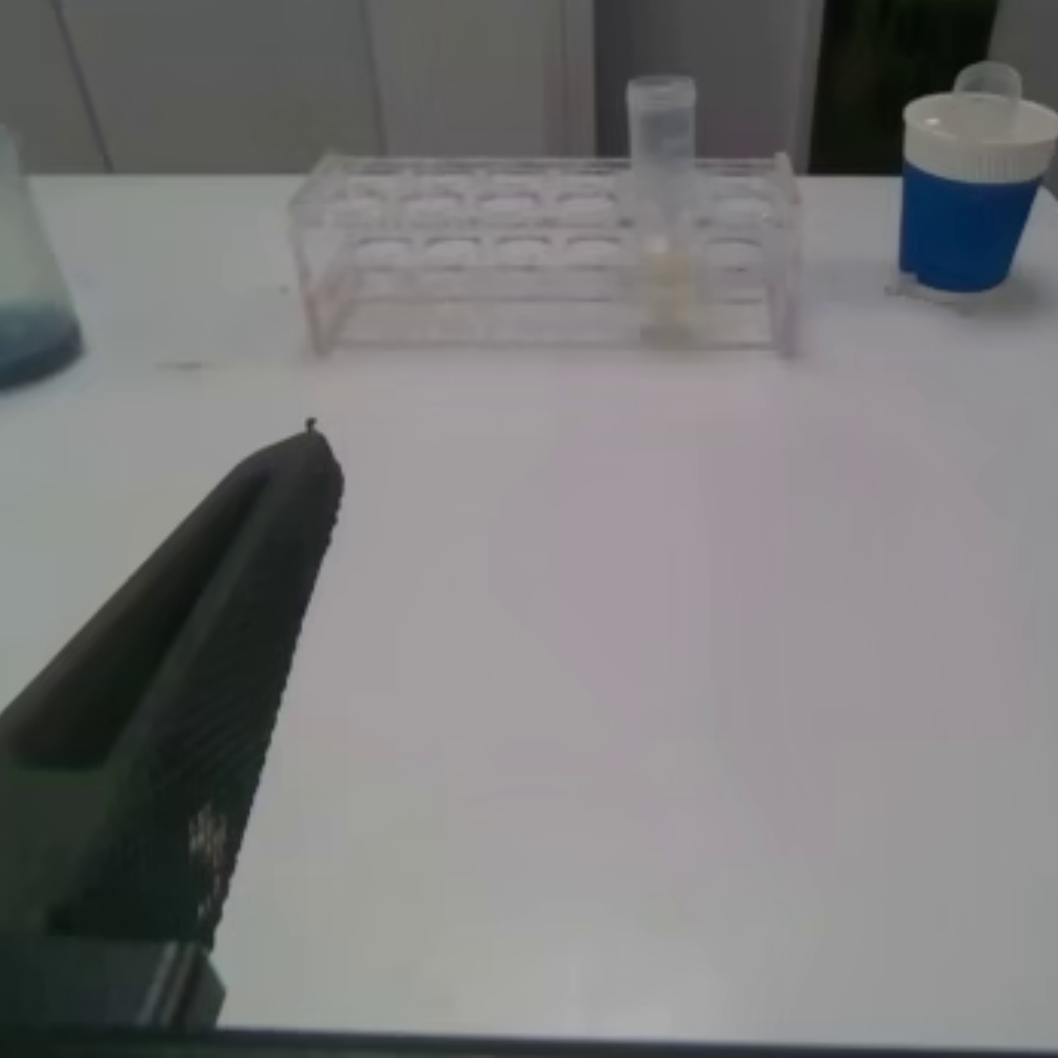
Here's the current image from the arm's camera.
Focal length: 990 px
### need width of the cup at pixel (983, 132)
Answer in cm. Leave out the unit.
6.7

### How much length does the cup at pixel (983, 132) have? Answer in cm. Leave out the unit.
11.7

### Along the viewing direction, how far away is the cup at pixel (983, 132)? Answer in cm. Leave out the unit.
48.7

